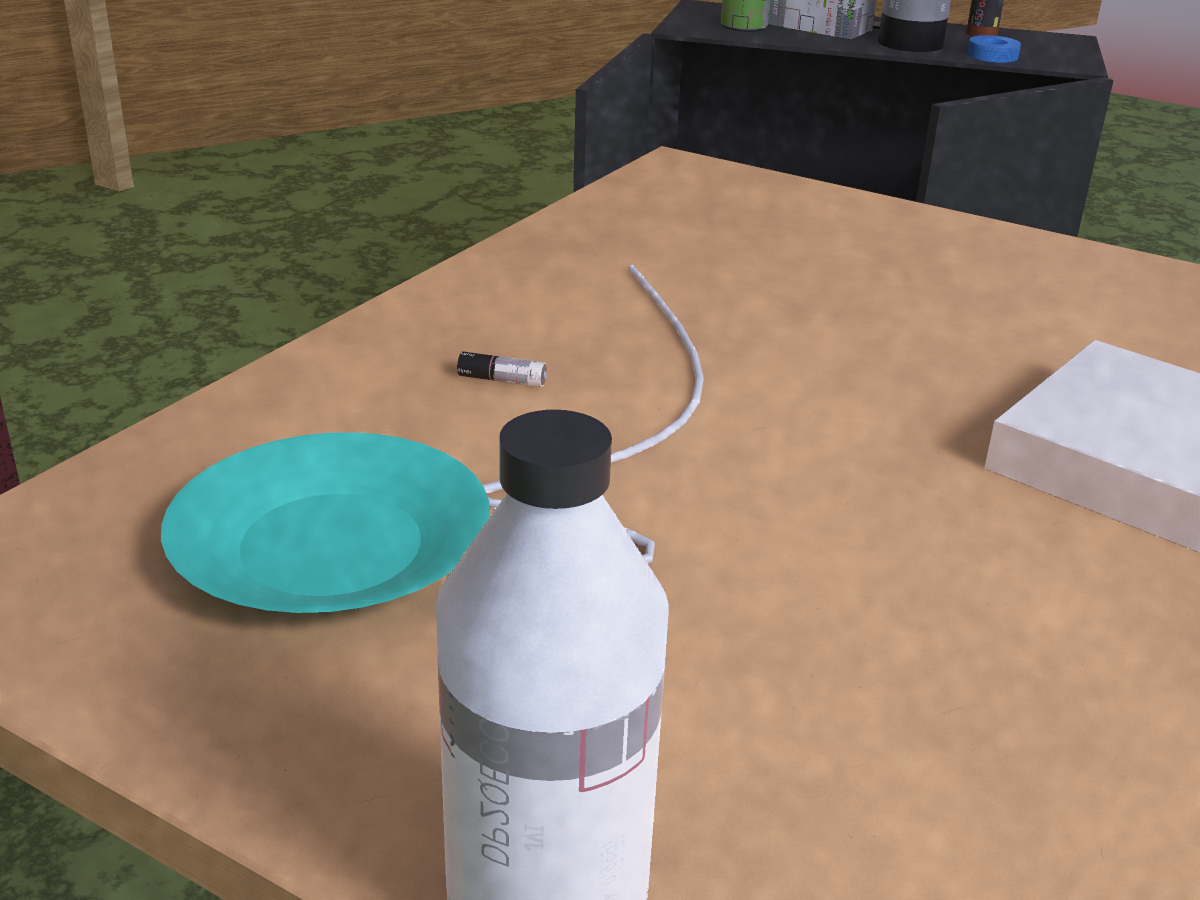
**How much distance separates the camera from the battery at (502, 369)? Roughly is fine. Use a full sentence.**
Looking through the camera, the battery at (502, 369) is about 76 centimetres away.

**Let me know the depth of the bottle at (550, 681). Roughly is fine. Use a full sentence.**
The estimated depth of the bottle at (550, 681) from the camera is 35 centimetres.

**Estimate the distance between the camera and the plate at (324, 522). Roughly is fine. Tell me briefly.**
The plate at (324, 522) is at a depth of 63 centimetres.

